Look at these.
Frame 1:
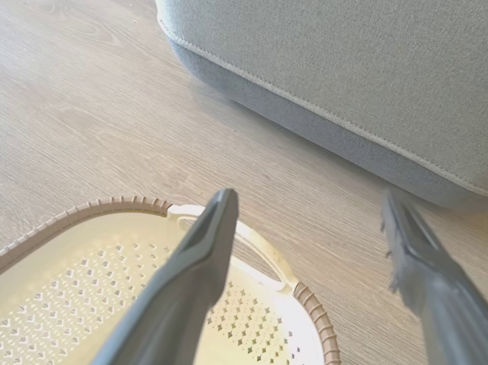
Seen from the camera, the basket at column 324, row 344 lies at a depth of 0.24 meters.
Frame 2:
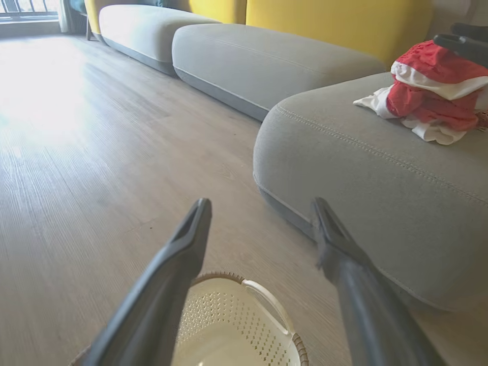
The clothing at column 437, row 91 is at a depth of 0.37 meters.
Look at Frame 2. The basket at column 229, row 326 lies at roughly 0.49 meters from the camera.
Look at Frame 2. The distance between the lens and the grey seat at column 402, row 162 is 0.41 meters.
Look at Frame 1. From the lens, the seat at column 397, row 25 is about 0.33 meters away.
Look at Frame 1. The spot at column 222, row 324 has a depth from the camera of 0.36 meters.
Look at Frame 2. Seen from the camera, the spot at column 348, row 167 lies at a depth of 0.47 meters.
